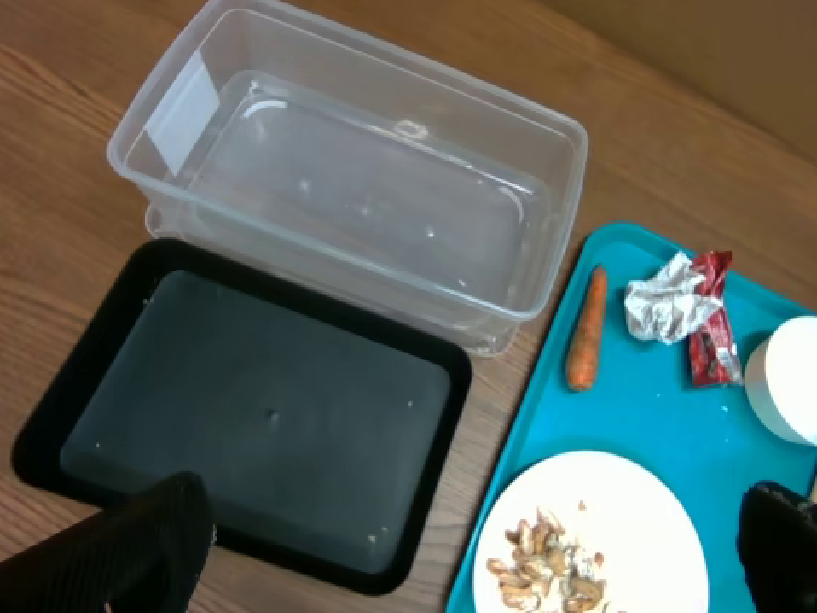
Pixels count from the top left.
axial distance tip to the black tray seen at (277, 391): 0.286 meters
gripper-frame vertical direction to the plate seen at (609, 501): down
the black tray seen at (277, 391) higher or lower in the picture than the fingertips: higher
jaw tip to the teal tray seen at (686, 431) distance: 0.449 meters
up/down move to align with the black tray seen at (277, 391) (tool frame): down by 0.175 meters
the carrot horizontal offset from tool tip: right by 0.090 meters
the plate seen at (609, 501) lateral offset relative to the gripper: right by 0.108 meters
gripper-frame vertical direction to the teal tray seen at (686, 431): down
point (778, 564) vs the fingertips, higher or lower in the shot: lower
